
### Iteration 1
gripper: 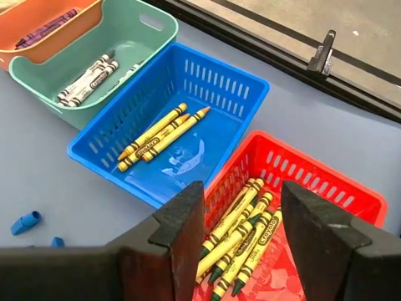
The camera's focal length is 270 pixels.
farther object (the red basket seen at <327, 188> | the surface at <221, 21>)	The surface at <221, 21>.
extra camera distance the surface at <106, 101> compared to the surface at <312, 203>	16 cm.

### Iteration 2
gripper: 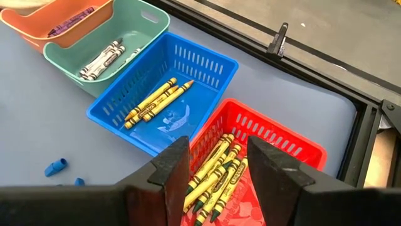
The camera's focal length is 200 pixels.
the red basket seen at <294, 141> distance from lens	20 cm.
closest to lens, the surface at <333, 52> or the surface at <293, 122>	The surface at <293, 122>.

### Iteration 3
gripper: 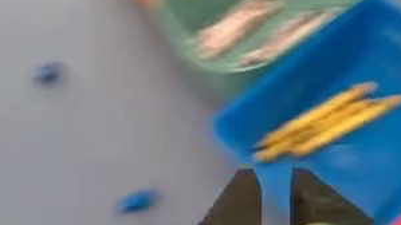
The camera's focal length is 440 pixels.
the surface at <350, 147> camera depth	29 cm.
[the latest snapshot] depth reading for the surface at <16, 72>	37 cm.

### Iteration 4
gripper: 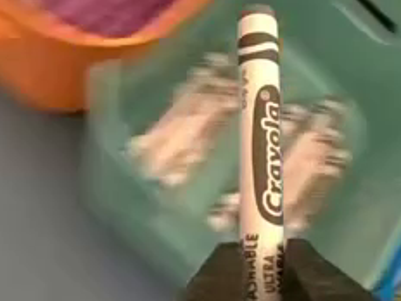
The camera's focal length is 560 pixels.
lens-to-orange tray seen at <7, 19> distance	17 cm.

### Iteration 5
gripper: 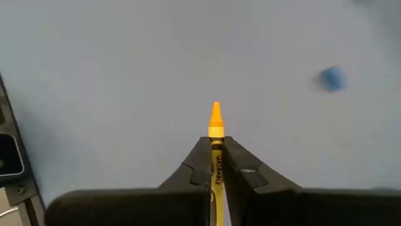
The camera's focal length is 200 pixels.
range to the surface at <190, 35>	22 cm.
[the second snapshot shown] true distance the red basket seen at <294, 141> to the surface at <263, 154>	14 cm.
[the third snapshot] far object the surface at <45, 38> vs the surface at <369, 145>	The surface at <45, 38>.
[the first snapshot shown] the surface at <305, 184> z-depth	22 cm.
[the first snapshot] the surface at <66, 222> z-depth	24 cm.
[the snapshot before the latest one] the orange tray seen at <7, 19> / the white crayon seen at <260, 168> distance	11 cm.
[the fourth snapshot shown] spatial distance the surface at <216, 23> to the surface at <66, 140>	8 cm.
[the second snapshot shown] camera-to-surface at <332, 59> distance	157 cm.
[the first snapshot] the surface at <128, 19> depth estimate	33 cm.
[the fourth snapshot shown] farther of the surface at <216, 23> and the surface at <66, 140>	The surface at <216, 23>.
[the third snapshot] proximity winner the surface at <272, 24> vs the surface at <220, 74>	The surface at <220, 74>.
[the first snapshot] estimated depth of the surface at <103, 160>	25 cm.
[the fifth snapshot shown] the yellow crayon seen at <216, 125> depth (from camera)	10 cm.
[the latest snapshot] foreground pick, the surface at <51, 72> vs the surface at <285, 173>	The surface at <285, 173>.
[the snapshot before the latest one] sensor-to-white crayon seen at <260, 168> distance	11 cm.
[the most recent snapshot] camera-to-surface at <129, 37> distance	23 cm.
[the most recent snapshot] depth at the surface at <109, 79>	21 cm.
